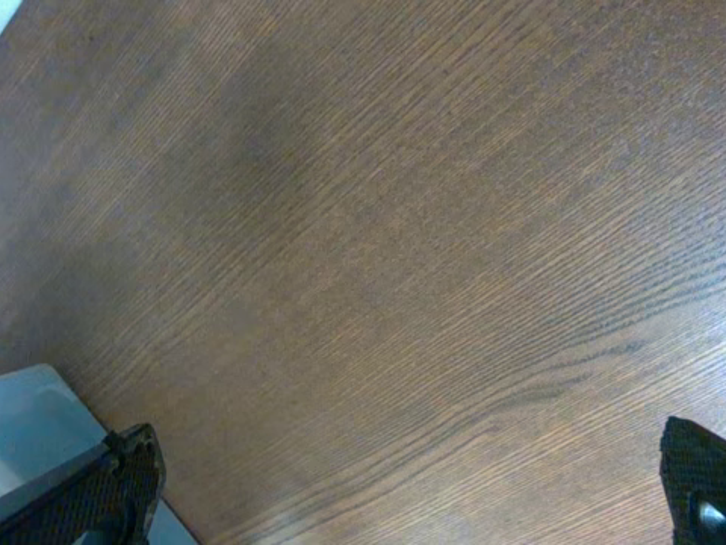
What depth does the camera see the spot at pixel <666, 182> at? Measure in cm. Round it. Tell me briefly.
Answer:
From the lens, the spot at pixel <666, 182> is about 24 cm away.
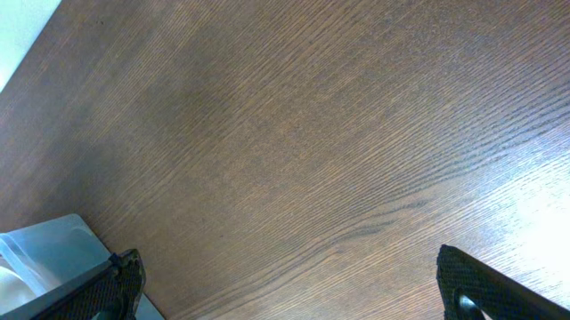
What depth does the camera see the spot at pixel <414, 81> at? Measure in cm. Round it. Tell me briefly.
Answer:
From the lens, the spot at pixel <414, 81> is about 26 cm away.
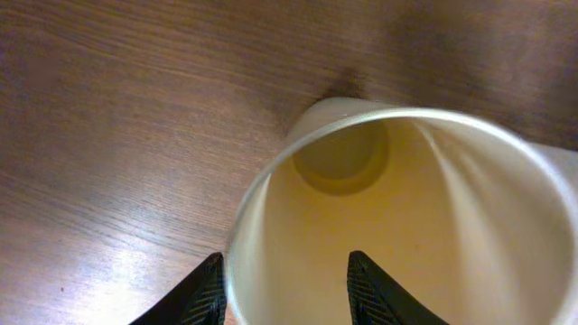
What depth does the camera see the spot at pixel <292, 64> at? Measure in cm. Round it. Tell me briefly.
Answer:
From the lens, the spot at pixel <292, 64> is about 22 cm away.
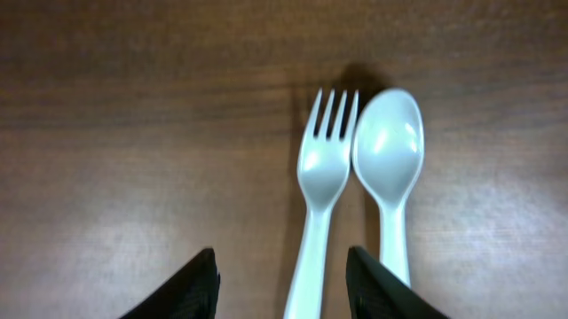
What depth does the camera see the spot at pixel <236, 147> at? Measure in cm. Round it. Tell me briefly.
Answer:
From the lens, the spot at pixel <236, 147> is about 14 cm away.
